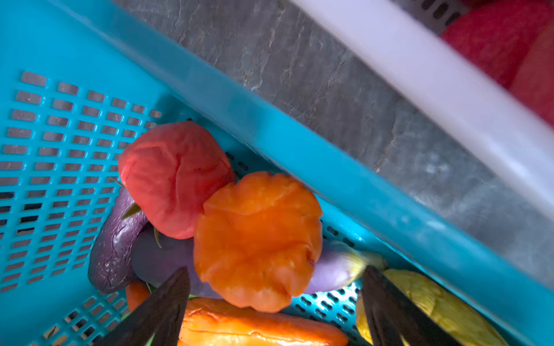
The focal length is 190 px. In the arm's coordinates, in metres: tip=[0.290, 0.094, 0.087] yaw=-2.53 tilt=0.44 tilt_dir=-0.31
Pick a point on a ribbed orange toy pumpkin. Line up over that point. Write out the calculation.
Ribbed orange toy pumpkin: at (257, 239)
Where the gripper would land: (271, 278)
Gap right in the picture: about -0.006 m
Gap up in the picture: about 0.019 m
Picture right, in the arm's axes = (cos(yaw), sin(yaw)) = (cos(-2.53), sin(-2.53)) = (-0.819, -0.574)
Picture up, in the arm's axes = (-sin(yaw), cos(yaw)) = (0.574, -0.819)
Move = gap right * picture right + gap up * picture up = -0.006 * (-0.819, -0.574) + 0.019 * (0.574, -0.819) = (0.016, -0.012) m
New position = tip + move = (0.290, 0.094) + (0.016, -0.012) = (0.306, 0.082) m
Length of the move = sqrt(0.016^2 + (-0.012)^2) = 0.02000 m
Lined up already (within 0.02 m)? 0.02000 >= 0.02, so no
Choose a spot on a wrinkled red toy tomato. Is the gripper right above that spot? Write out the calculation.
Wrinkled red toy tomato: at (174, 179)
Where the gripper would land: (271, 278)
Gap right in the picture: about -0.058 m
Gap up in the picture: about 0.042 m
Picture right, in the arm's axes = (cos(yaw), sin(yaw)) = (cos(-2.53), sin(-2.53)) = (-0.819, -0.574)
Picture up, in the arm's axes = (-sin(yaw), cos(yaw)) = (0.574, -0.819)
Move = gap right * picture right + gap up * picture up = -0.058 * (-0.819, -0.574) + 0.042 * (0.574, -0.819) = (0.072, -0.001) m
New position = tip + move = (0.290, 0.094) + (0.072, -0.001) = (0.362, 0.093) m
Length of the move = sqrt(0.072^2 + (-0.001)^2) = 0.072 m
Lined up (within 0.02 m)? 0.072 >= 0.02, so no
